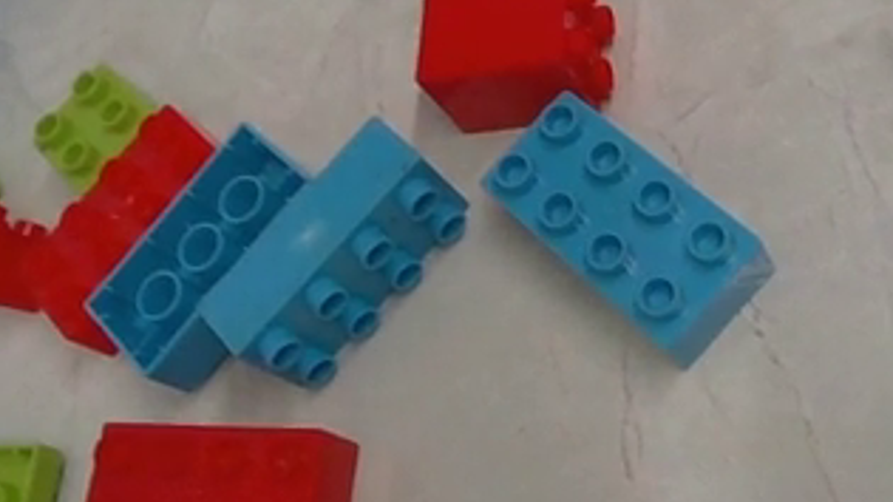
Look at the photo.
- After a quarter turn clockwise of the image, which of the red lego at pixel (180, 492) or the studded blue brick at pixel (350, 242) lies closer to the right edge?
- the studded blue brick
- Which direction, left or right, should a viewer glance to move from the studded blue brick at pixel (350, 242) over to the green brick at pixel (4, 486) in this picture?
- left
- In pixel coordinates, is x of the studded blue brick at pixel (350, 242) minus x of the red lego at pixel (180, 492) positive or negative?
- positive
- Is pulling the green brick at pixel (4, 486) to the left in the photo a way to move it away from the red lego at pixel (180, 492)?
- yes
